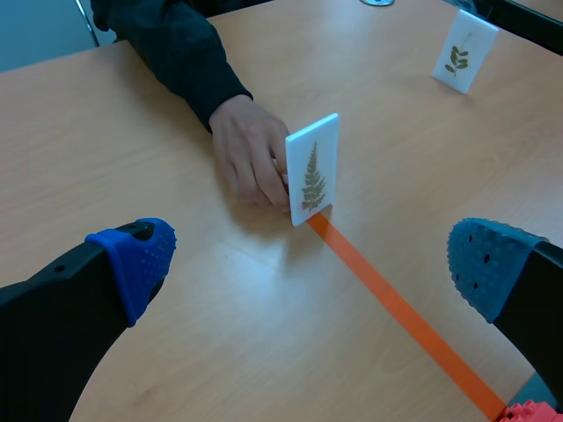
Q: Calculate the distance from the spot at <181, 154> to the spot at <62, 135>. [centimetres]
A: around 15.1 centimetres
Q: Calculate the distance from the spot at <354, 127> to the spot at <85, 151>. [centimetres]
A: around 33.0 centimetres
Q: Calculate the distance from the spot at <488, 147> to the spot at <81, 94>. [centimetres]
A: around 54.2 centimetres
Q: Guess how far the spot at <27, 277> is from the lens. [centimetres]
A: around 31.4 centimetres
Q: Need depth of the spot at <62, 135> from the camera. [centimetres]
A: around 41.5 centimetres
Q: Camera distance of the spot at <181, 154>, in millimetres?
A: around 406 millimetres
